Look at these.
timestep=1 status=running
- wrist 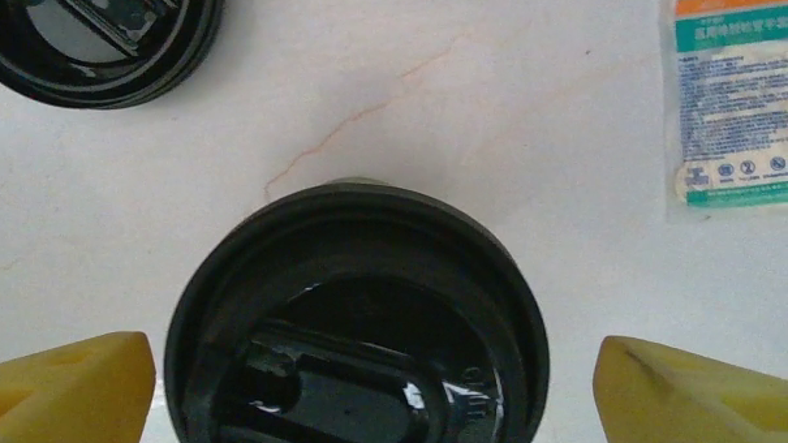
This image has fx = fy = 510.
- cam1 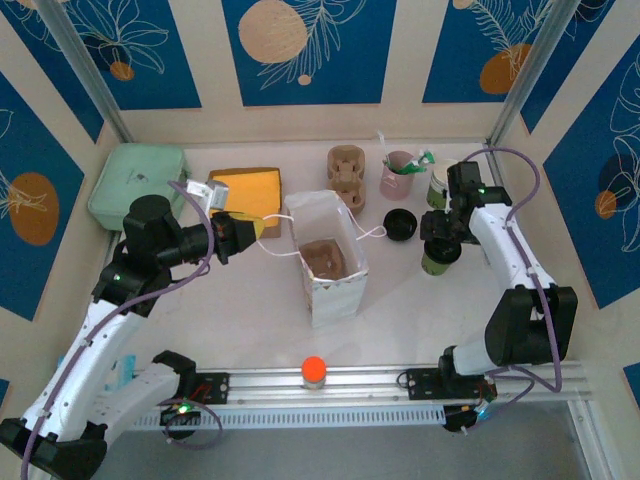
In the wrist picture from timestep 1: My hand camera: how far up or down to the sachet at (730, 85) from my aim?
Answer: up 1.0 centimetres
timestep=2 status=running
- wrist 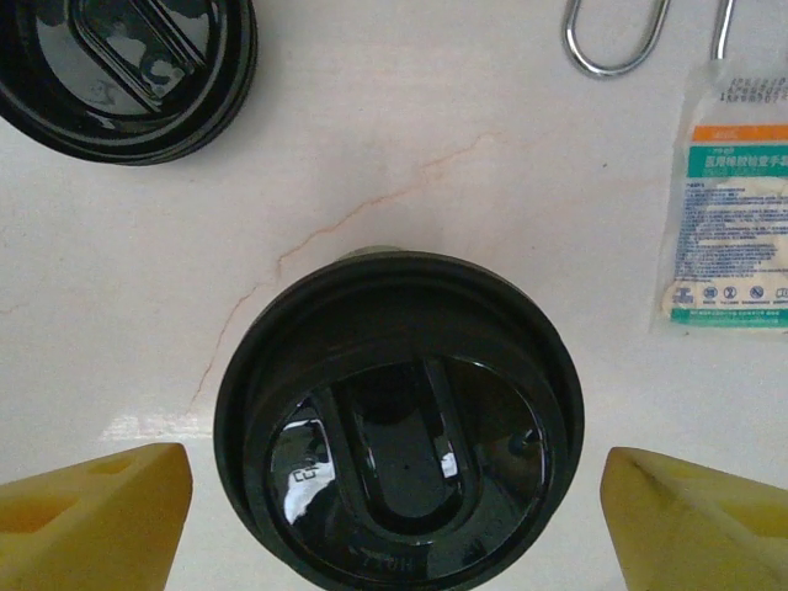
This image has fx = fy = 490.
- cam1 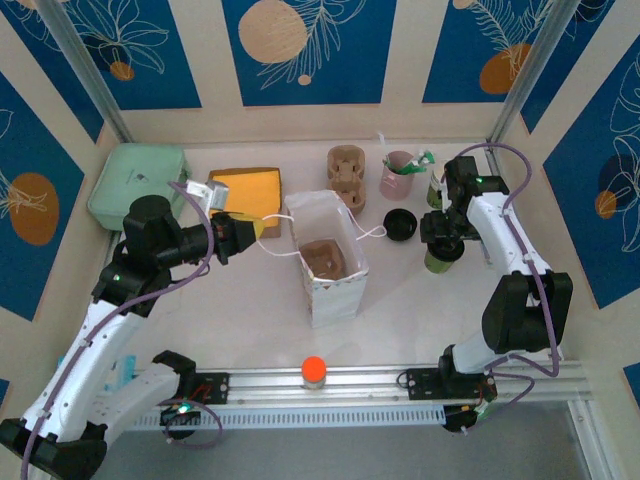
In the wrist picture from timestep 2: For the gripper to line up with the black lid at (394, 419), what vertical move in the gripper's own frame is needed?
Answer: up 0.6 centimetres
